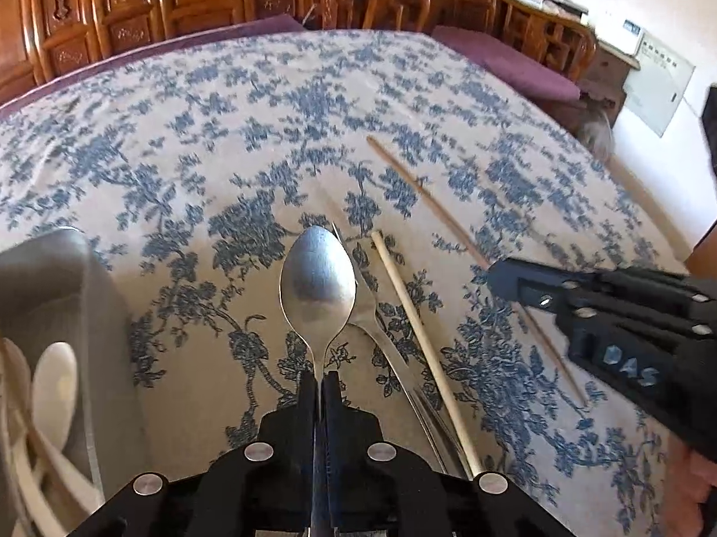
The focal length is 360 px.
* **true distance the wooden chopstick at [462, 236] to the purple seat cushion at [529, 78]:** 89.5 centimeters
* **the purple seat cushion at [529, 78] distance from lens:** 73.1 centimeters
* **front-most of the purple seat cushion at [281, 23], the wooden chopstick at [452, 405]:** The wooden chopstick
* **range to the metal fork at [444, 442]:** 15.4 centimeters
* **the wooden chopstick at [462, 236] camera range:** 23.0 centimeters
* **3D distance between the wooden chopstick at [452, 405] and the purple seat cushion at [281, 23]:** 113.7 centimeters
